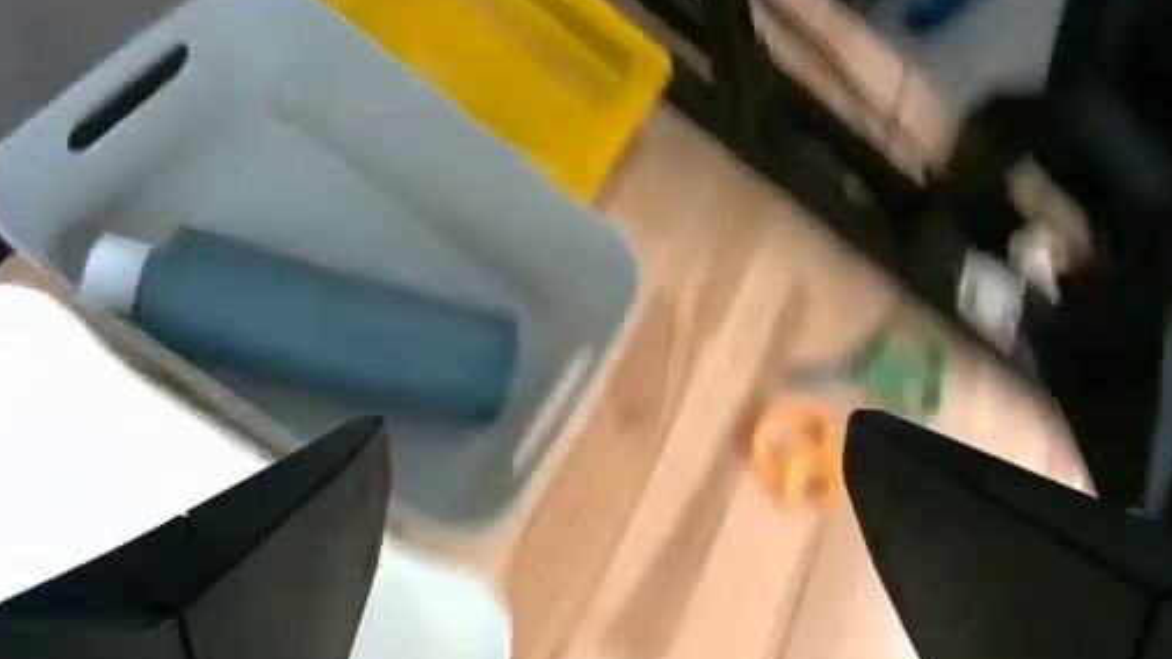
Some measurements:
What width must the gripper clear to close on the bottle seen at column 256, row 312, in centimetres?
4.4 centimetres.

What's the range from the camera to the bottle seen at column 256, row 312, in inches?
10.5 inches.

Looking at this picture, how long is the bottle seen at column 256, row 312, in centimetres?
15.0 centimetres.

